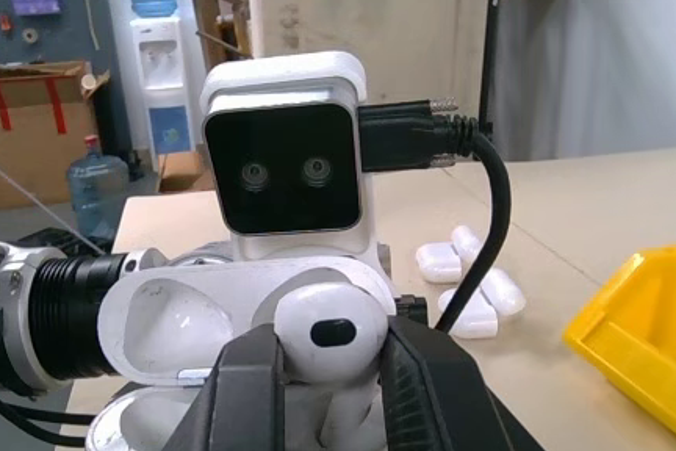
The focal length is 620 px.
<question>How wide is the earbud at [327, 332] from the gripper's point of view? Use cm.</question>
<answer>It measures about 2 cm.</answer>
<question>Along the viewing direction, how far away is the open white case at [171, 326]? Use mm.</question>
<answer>147 mm, roughly.</answer>
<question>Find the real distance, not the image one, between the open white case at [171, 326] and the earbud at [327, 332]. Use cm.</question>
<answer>It's about 6 cm.</answer>
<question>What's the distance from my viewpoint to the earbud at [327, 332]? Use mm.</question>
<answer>96 mm, roughly.</answer>
